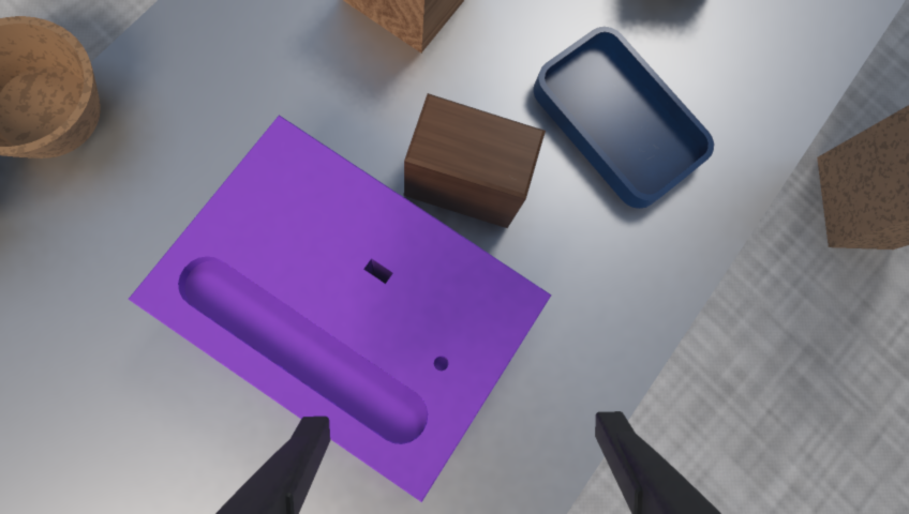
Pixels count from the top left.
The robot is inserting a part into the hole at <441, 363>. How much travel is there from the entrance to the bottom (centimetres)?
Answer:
~0.4 centimetres.
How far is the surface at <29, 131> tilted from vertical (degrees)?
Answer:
~90 deg.
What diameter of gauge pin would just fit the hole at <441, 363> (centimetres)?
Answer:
~0.5 centimetres.
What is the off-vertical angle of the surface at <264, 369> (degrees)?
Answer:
~90 deg.
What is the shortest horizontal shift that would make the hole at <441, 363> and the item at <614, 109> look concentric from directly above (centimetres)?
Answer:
~12.8 centimetres.
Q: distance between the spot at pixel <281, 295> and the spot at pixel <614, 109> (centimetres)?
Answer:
~15.6 centimetres.
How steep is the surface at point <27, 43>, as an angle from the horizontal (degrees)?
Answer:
~71 deg.
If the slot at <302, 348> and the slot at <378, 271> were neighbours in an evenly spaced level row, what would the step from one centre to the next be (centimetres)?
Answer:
~3.4 centimetres.
